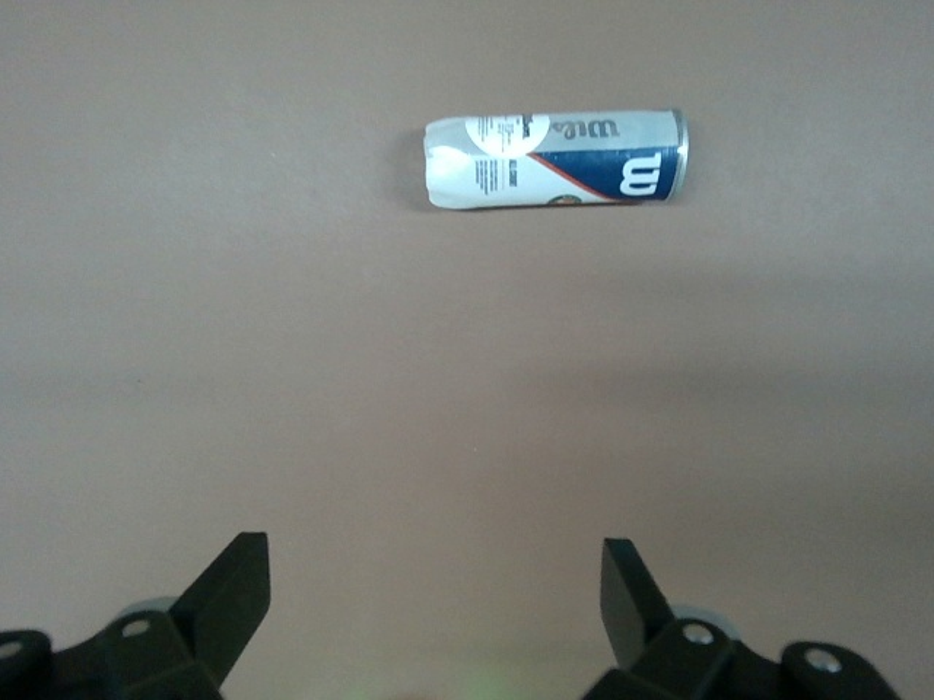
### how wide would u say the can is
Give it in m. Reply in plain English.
Maybe 0.071 meters.

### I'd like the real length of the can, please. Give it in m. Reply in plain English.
About 0.210 meters.

